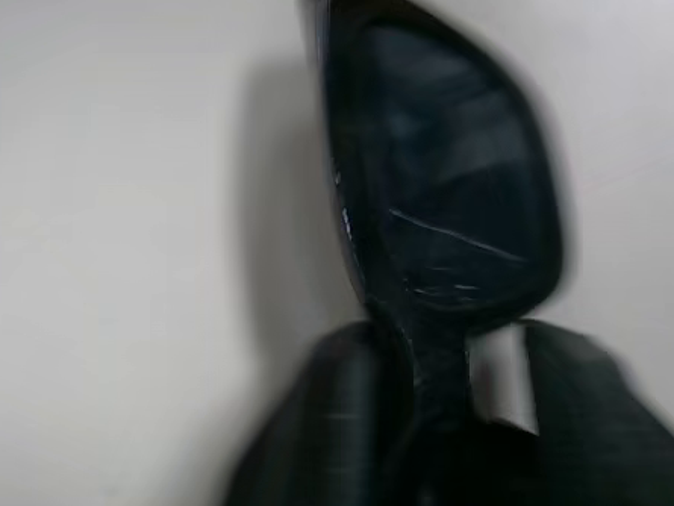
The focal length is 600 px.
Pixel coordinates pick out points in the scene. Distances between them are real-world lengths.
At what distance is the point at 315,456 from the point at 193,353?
0.121 ft

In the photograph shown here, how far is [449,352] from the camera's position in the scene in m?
0.088

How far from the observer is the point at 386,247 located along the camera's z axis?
9.1 cm

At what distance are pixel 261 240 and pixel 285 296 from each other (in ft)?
0.036

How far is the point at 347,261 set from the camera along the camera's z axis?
9.1cm

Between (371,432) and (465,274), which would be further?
(465,274)

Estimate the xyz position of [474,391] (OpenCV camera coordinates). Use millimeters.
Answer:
(22, 22, 91)

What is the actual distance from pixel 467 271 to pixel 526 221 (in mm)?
14

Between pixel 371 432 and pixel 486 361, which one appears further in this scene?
pixel 486 361

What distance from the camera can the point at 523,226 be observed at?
0.098 m

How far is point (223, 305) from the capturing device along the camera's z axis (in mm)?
102

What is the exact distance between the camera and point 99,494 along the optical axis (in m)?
0.086

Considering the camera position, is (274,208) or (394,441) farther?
(274,208)

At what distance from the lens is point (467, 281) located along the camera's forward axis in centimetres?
9.3

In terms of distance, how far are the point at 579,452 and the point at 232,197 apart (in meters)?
0.070

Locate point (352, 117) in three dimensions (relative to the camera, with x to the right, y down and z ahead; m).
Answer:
(0.003, -0.022, 0.098)

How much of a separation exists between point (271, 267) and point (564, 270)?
0.164ft

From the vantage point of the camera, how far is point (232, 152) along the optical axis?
0.111m

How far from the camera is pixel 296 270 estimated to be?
0.348 feet

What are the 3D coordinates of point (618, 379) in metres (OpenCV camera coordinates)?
(0.039, 0.018, 0.079)
